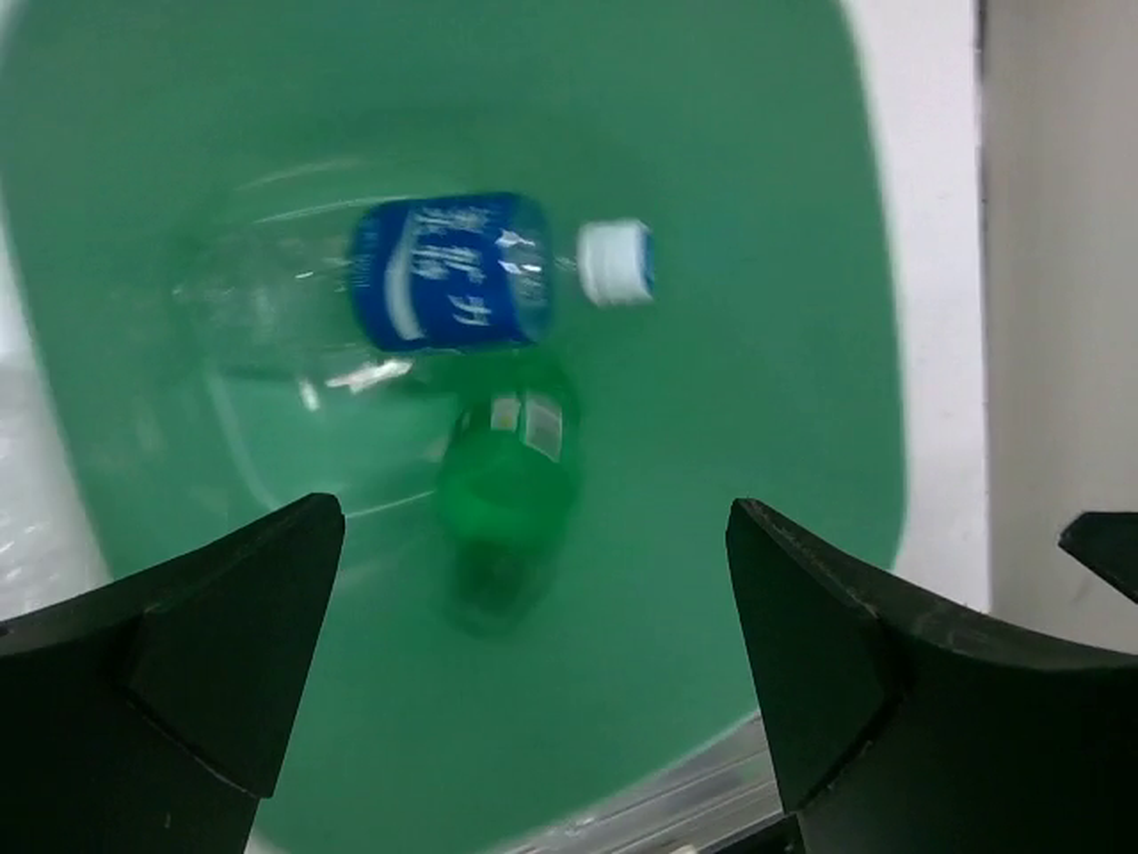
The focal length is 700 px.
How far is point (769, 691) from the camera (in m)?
0.120
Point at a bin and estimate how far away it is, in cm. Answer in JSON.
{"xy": [765, 214], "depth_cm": 22.2}
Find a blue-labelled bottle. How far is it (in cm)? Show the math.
Pixel: (445, 271)
Endpoints: (406, 199), (422, 353)
Apparent size = sqrt((422 - 406)^2 + (353 - 199)^2) = 155 px
Real size ≈ 6.1 cm
Depth = focal length * real size / apparent size = 700 * 6.1 / 155 = 27.5 cm
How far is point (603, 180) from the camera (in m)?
0.269
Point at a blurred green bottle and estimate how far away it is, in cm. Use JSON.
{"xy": [509, 491], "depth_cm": 28.9}
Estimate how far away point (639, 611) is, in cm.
25.2
